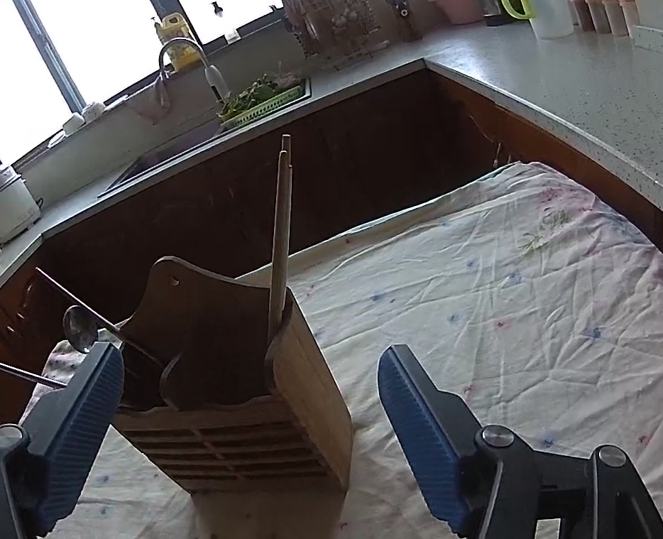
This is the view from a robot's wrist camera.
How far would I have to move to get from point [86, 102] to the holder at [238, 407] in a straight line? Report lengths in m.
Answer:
They're about 2.133 metres apart.
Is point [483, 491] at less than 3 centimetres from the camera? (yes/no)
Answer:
No
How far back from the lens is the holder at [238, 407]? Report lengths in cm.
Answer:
Close to 24.3 centimetres.
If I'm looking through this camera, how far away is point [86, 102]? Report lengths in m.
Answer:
Roughly 1.804 metres from the viewpoint.
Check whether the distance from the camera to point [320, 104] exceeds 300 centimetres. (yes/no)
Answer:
No
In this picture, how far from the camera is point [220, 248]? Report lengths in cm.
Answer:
It's 140.7 centimetres away.
